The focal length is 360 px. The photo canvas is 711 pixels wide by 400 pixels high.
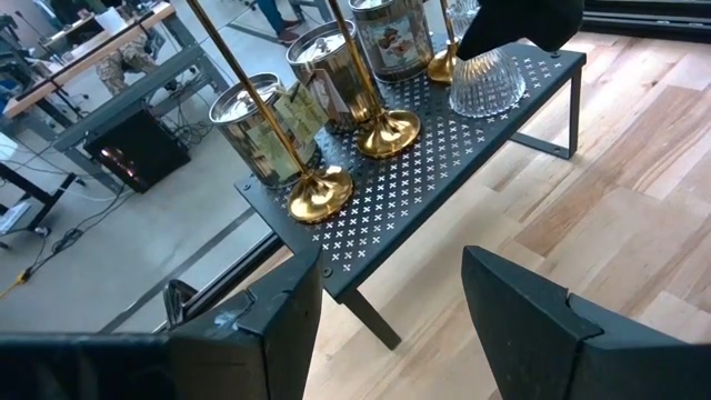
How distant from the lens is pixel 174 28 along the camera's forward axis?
286.7 centimetres

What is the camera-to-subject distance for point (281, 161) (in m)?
0.356

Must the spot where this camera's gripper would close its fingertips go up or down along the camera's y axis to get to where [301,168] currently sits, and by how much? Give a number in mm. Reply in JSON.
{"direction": "up", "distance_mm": 50}

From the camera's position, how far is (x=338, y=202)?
0.325 metres

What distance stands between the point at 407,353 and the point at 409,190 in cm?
17.0

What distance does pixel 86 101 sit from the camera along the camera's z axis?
9.621 ft

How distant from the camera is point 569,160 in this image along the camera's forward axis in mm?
433

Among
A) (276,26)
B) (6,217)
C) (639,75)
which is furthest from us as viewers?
(276,26)

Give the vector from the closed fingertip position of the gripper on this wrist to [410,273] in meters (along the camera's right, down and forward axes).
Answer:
(0.051, 0.063, 0.308)

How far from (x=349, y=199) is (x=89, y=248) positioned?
9.776ft

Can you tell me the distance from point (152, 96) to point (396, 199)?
307.3 centimetres

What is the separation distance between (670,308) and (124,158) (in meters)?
3.005

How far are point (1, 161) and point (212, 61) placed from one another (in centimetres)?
185.2

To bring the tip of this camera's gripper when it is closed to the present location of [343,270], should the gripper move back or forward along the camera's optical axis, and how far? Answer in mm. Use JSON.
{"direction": "forward", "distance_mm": 171}

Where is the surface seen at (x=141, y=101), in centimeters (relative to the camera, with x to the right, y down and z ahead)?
(-155.1, -72.7, 255.4)

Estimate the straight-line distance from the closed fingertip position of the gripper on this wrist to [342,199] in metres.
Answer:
0.219

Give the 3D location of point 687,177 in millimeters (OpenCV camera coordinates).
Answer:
(338, -27, 365)

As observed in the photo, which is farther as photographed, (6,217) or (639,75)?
(6,217)

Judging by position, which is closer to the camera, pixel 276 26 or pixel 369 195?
pixel 369 195

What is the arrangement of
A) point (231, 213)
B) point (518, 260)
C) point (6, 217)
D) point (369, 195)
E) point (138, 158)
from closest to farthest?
point (369, 195), point (518, 260), point (231, 213), point (138, 158), point (6, 217)

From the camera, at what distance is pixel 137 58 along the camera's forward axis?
2.777 m

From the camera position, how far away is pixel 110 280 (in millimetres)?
2223

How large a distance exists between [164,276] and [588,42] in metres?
2.192

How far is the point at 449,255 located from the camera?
413mm

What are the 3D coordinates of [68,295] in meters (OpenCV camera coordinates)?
(-1.881, 0.596, 2.307)

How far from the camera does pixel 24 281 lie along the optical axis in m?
2.618

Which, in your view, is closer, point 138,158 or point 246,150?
point 246,150
